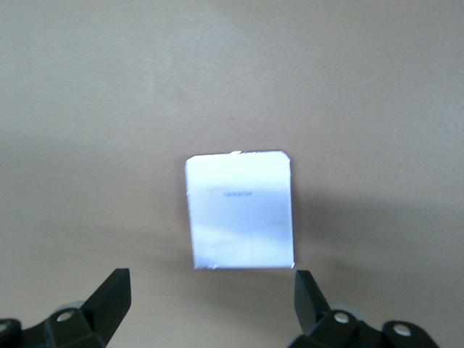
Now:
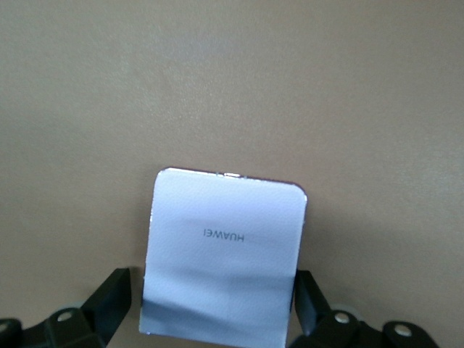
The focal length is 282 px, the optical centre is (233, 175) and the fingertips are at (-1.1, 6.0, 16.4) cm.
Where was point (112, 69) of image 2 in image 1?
[142, 90]
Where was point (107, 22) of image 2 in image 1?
[133, 57]
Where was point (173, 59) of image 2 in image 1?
[184, 76]
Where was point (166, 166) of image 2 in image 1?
[192, 155]
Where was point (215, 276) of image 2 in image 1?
[237, 223]
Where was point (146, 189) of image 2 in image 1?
[181, 173]
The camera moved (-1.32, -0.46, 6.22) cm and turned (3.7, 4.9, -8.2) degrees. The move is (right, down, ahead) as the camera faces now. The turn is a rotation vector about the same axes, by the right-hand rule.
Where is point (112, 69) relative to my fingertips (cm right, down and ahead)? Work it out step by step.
In image 1: (142, 90)
Lens distortion: small
Without the rotation = (142, 90) rotated by (-3.7, -4.9, 8.2) degrees = (129, 93)
Shift in y = 93 - 69 = 24 px
Pixels from centre = 93 - 175 = -82 px
Depth = (focal length × move down - pixels from centre × move ahead) / shift = (282 × (-0.46) - (-82) × 6.22) / 24 = (-129.72 - (-510.04)) / 24 = 380.32 / 24 = 15.8 cm
Right of the camera = (x - centre x) × depth / focal length = (112 - 233) × 15.8 / 282 = -6.8 cm
Down from the camera = (y - centre y) × depth / focal length = (69 - 175) × 15.8 / 282 = -5.9 cm
From the fingertips = (right, down, depth) - fingertips = (-6.8, -5.9, 15.8) - (-1.1, 6.0, 16.4) = (-5.7, -11.9, -0.6) cm
Between the fingers? no
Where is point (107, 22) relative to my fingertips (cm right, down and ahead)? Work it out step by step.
In image 1: (133, 57)
Lens distortion: small
Without the rotation = (133, 57) rotated by (-3.7, -4.9, 8.2) degrees = (125, 60)
Shift in y = 60 - 22 = 38 px
Pixels from centre = 60 - 175 = -115 px
Depth = (focal length × move down - pixels from centre × move ahead) / shift = (282 × (-0.46) - (-115) × 6.22) / 38 = (-129.72 - (-715.3)) / 38 = 585.58 / 38 = 15.4 cm
Right of the camera ≈ -7.0 cm
Down from the camera ≈ -8.5 cm
From the fingertips = (right, down, depth) - fingertips = (-7.0, -8.5, 15.4) - (-1.1, 6.0, 16.4) = (-5.9, -14.5, -1.0) cm
Between the fingers? no
